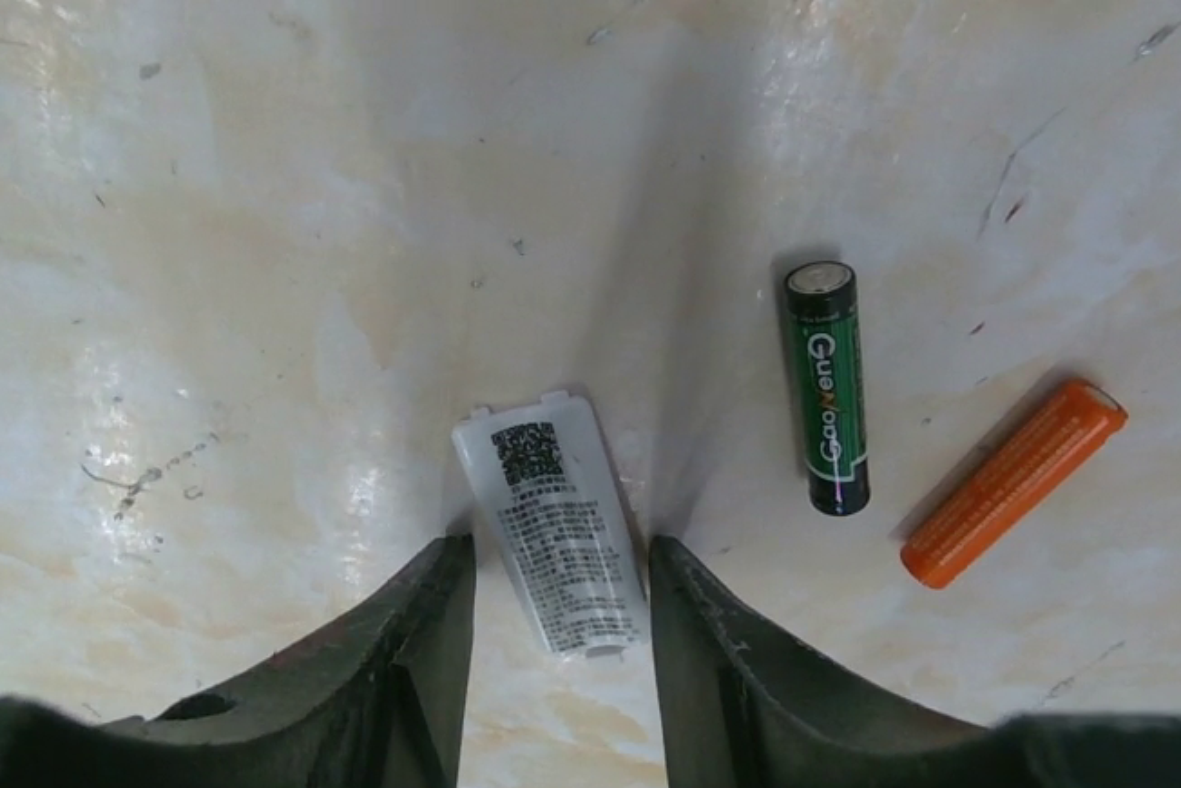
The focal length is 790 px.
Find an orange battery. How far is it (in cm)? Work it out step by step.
Pixel: (1080, 415)
Edge pixels: (911, 573), (1105, 393)
Span in pixels = sqrt((1105 - 911)^2 + (573 - 393)^2) = 265 px
Actual span: about 4.3 cm
Distance = focal length * actual span / span in pixels = 790 * 4.3 / 265 = 12.8 cm
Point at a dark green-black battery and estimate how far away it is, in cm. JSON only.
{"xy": [817, 285], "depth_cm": 10.7}
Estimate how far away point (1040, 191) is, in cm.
10.5
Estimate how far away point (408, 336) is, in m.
0.121
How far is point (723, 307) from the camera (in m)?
0.117
